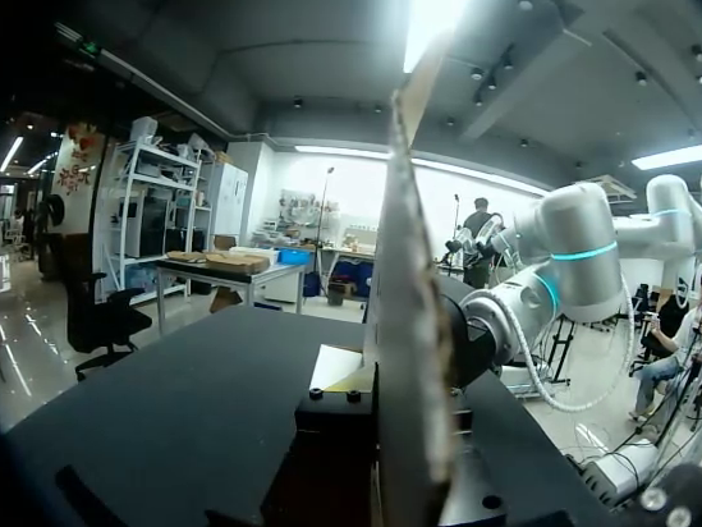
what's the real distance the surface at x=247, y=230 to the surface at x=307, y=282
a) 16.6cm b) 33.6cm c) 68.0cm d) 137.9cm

d) 137.9cm

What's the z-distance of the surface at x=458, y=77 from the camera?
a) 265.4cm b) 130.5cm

a) 265.4cm

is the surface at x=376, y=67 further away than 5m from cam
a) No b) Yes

a) No

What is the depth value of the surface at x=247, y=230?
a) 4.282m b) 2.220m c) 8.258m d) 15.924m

a) 4.282m

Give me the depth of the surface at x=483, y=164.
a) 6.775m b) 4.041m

b) 4.041m

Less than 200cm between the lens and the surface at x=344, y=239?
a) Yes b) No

b) No

